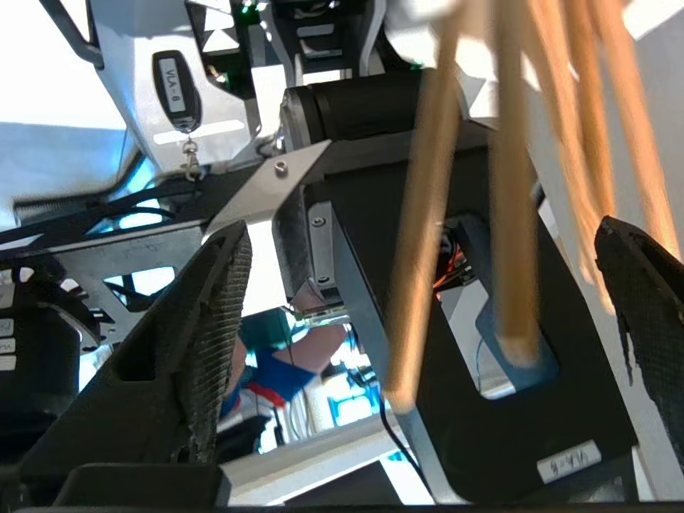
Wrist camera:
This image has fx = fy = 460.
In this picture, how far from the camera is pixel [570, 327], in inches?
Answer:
Roughly 11.3 inches.
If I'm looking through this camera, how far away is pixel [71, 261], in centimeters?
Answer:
Around 33.3 centimeters.
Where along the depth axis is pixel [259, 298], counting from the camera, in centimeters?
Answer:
Roughly 41.2 centimeters.
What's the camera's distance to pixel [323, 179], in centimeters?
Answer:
34.9 centimeters, roughly.
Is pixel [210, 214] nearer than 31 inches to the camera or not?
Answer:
Yes
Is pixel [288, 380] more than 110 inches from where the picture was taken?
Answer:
No
